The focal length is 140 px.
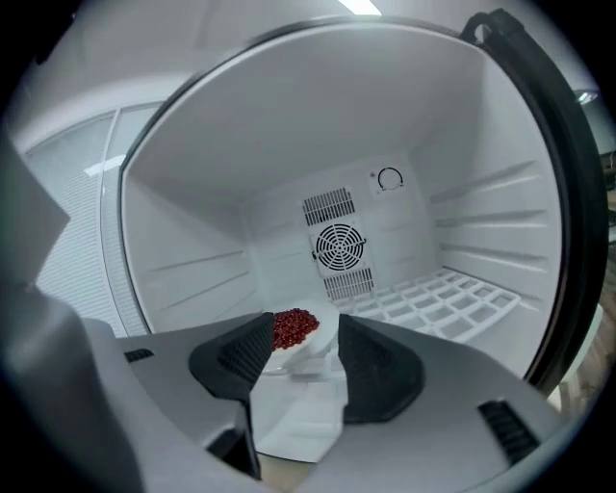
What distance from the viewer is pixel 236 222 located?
0.261 m

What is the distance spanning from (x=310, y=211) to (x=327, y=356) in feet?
0.728

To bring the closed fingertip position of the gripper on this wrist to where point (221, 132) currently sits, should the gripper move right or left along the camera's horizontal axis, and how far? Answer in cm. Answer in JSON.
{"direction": "left", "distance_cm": 6.9}

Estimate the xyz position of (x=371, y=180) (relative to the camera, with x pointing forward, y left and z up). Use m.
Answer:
(0.236, -0.113, 0.115)

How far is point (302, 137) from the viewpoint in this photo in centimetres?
14.4

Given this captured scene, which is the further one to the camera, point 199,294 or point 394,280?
point 394,280

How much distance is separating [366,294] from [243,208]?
285mm

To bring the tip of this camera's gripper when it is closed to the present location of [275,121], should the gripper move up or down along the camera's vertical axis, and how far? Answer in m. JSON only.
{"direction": "up", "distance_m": 0.168}

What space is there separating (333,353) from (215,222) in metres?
0.243

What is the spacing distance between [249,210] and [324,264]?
181 millimetres

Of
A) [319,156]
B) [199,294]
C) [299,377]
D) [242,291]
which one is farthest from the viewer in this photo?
[242,291]

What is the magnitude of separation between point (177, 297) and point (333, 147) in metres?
0.272

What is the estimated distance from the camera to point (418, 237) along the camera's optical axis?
0.742 ft

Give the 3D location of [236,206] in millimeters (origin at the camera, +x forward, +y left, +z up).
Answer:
(263, 139, 75)

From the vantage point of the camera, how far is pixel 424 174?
7.48 inches

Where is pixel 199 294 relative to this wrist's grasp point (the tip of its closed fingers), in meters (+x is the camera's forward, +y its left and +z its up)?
(0.050, 0.131, -0.010)

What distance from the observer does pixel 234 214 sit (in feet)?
0.849

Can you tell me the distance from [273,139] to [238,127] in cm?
4.1

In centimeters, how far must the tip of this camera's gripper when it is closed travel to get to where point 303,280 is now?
17.1

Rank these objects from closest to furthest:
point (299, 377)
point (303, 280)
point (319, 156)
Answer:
point (299, 377) < point (319, 156) < point (303, 280)

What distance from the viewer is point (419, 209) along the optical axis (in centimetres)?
22.1

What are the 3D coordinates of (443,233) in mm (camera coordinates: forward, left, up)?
(191, -226, 19)

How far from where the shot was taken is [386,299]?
7.67 inches

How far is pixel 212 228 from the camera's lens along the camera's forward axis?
206 mm

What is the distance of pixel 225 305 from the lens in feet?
0.627

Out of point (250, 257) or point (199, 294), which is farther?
point (250, 257)

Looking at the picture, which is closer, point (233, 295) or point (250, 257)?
point (233, 295)
